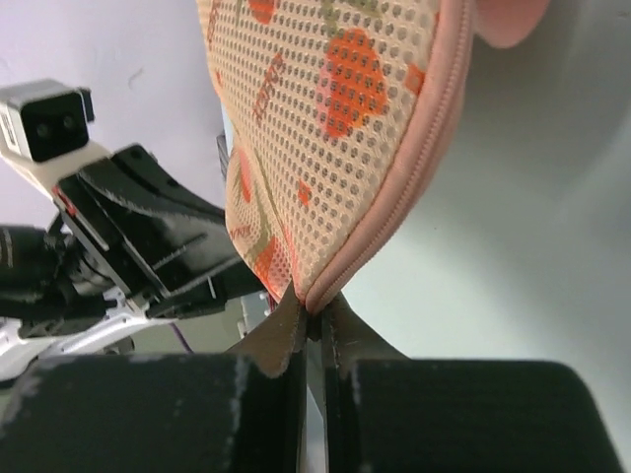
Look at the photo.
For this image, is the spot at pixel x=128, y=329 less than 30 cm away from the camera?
no
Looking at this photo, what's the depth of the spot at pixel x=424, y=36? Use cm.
About 8.1 cm.
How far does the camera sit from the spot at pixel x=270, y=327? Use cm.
Looks like 9.4 cm.
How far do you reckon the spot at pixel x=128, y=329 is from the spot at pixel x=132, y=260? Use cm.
Somewhere around 25.6 cm.
